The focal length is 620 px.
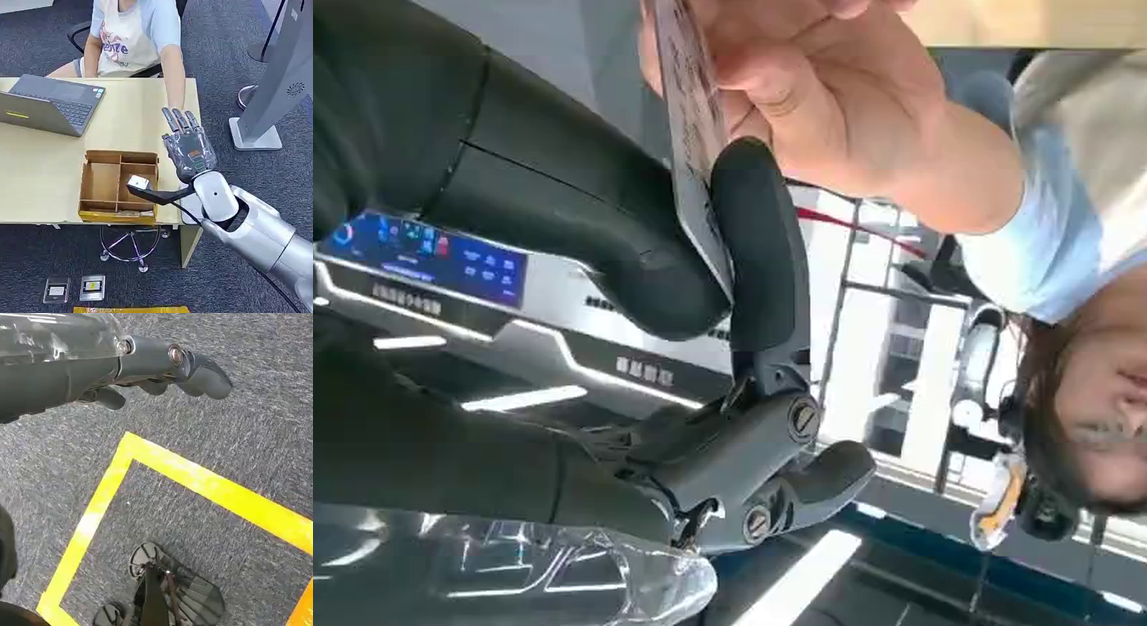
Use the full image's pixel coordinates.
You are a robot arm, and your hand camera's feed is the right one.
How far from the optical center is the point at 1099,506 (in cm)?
73.0

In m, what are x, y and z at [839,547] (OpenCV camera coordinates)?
(0.584, 1.248, 3.265)

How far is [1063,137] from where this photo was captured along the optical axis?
2.213 feet

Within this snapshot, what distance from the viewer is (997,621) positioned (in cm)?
332.8

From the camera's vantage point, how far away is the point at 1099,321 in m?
0.745

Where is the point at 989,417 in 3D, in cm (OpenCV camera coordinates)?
(72.3, 29.1, 169.0)

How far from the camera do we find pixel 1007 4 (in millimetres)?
484

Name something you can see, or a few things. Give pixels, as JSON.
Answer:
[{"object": "thin pale card", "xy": [695, 134]}]

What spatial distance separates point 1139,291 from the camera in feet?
2.407

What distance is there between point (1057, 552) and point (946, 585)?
683 mm

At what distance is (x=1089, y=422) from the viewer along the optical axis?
72.1 cm

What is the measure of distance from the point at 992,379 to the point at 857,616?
88.33 inches

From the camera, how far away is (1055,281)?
0.742 meters

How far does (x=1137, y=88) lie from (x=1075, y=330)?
0.954 ft

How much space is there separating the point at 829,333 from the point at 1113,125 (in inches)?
150.36
